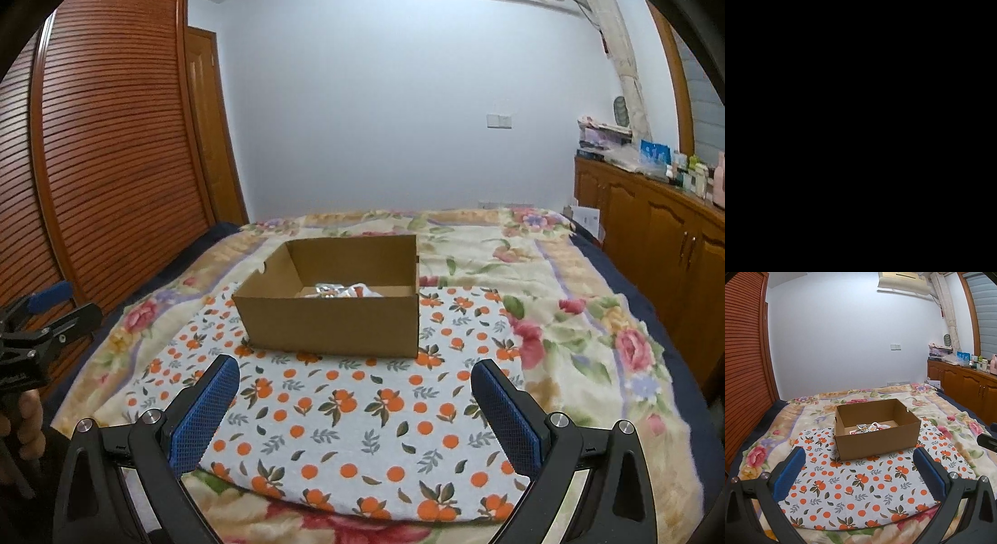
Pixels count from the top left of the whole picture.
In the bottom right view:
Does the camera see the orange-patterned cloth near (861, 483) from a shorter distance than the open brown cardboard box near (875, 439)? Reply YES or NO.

YES

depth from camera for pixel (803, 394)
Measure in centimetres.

Its depth is about 192 centimetres.

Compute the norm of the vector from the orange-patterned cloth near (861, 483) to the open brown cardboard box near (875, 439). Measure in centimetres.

The distance is about 15 centimetres.

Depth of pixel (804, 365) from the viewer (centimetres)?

Maybe 174 centimetres.

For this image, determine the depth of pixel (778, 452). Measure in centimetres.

Around 45 centimetres.

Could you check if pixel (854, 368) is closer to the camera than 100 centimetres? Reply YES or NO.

NO

